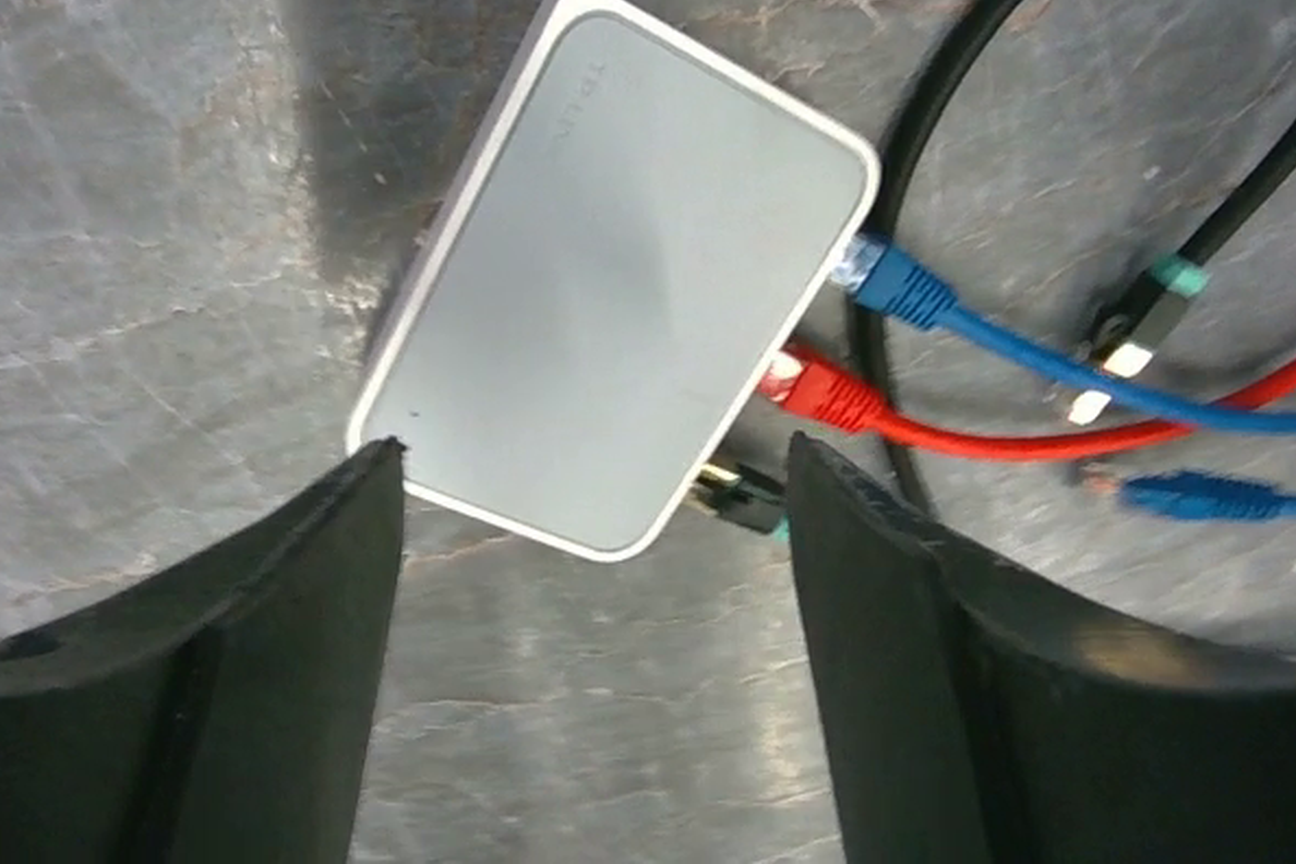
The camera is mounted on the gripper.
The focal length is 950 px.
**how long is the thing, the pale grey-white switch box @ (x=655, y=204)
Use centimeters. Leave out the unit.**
10.3

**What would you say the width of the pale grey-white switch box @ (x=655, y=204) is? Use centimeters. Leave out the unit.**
7.0

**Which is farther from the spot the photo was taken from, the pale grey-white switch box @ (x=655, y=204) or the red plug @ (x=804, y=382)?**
red plug

